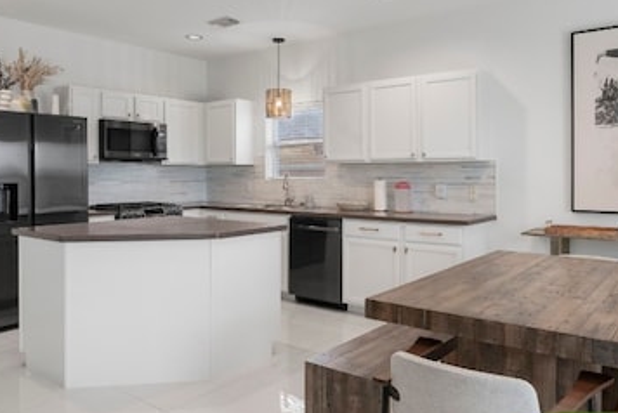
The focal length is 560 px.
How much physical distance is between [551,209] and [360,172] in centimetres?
189

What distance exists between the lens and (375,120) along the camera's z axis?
5.15m

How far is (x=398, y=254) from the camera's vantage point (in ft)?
15.7

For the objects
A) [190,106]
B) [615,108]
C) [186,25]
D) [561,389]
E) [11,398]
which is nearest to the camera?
[561,389]

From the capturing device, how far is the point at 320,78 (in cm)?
592

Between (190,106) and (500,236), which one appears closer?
(500,236)

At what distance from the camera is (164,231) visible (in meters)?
3.40

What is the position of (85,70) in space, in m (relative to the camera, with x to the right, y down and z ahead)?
(-2.32, -1.43, 5.74)

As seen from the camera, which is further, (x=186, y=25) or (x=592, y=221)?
(x=186, y=25)

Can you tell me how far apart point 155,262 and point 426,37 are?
3.30 metres

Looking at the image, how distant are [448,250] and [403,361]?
3014 mm

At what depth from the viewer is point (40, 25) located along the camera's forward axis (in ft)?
17.4

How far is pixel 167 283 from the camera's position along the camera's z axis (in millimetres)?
3393

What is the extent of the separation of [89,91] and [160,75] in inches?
48.3

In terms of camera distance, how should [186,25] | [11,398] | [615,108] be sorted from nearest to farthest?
[11,398], [615,108], [186,25]

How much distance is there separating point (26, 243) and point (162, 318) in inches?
39.9

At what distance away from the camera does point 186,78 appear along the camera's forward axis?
267 inches

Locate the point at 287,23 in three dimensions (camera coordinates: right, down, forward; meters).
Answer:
(-0.21, -1.77, 5.27)

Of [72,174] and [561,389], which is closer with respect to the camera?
[561,389]

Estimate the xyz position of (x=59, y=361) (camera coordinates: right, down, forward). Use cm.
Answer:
(-145, 90, 334)

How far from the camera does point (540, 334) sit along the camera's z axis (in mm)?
1750

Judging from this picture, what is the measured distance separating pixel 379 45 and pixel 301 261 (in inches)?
88.6

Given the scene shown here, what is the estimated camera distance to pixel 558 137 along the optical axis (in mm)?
4447
